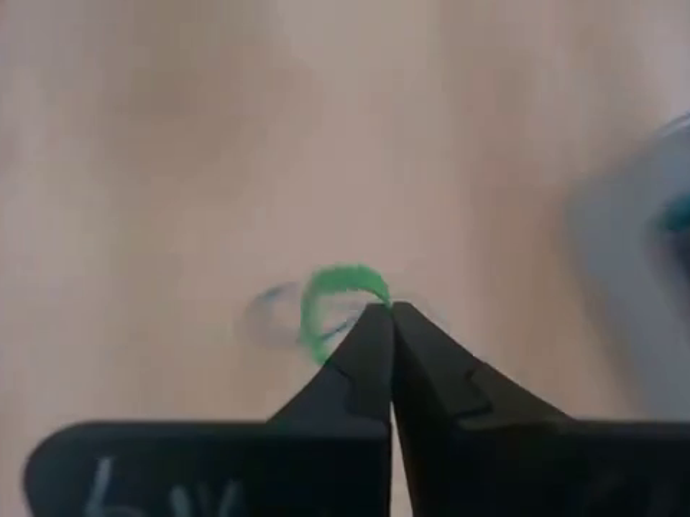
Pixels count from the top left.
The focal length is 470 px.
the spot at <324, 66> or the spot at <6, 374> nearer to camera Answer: Of the spot at <324, 66> and the spot at <6, 374>, the shallower in depth is the spot at <6, 374>.
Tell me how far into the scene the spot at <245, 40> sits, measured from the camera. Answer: From where the picture was taken, the spot at <245, 40> is about 252 mm away.
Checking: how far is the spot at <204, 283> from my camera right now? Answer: In camera coordinates, the spot at <204, 283> has a depth of 228 mm.
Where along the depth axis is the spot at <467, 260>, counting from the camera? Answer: The z-distance from the camera to the spot at <467, 260> is 258 mm.
